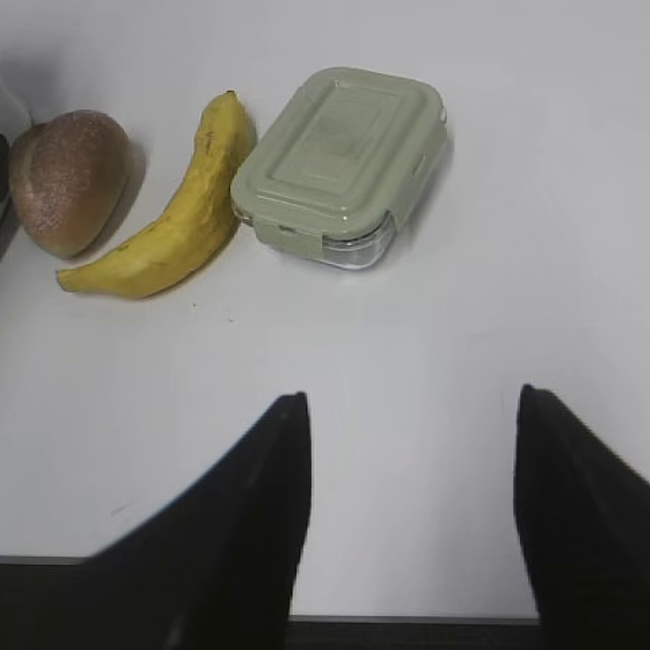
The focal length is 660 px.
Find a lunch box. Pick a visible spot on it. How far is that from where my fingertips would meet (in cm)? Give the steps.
Where the fingertips would meet: at (410, 439), depth ≈ 12.1 cm
Lunch box: at (344, 164), depth ≈ 40.5 cm
Forward = object depth - fingertip depth = 40.5 - 12.1 = 28.4 cm
Right of the fingertips ≈ -4.3 cm
Down from the fingertips ≈ -10.8 cm
Distance = sqrt(forward^2 + right^2 + down^2) = sqrt(28.4^2 + (-4.3)^2 + (-10.8)^2) = 30.7 cm
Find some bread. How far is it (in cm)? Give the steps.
Pixel: (71, 178)
Edges: (20, 225), (120, 126)
Span in the image = sqrt((120 - 20)^2 + (225 - 126)^2) = 141 px
Real span ≈ 9.4 cm
Depth = focal length * real span / span in the image = 660 * 9.4 / 141 = 44.0 cm
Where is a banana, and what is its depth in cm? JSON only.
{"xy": [179, 203], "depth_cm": 42.3}
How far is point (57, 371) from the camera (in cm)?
40.4
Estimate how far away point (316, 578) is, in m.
0.33
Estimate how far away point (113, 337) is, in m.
0.41
